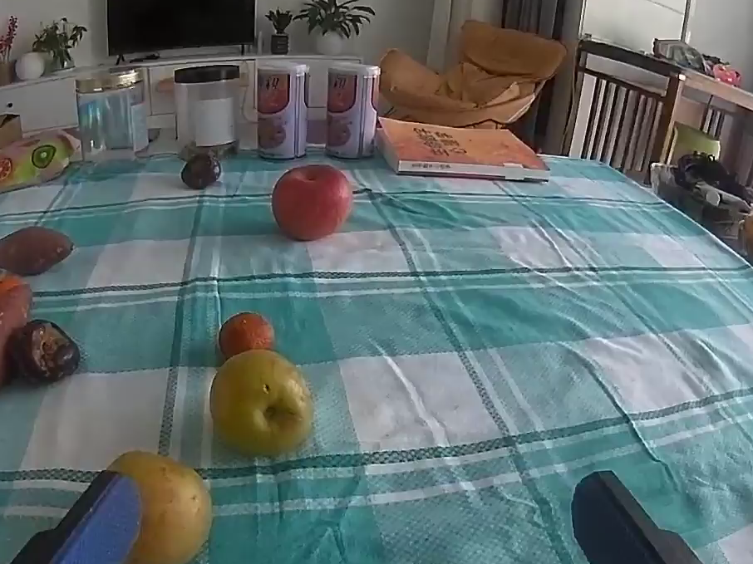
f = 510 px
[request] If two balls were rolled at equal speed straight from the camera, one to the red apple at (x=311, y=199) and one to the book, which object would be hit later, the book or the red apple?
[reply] the book
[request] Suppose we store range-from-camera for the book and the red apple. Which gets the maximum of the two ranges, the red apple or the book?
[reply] the book
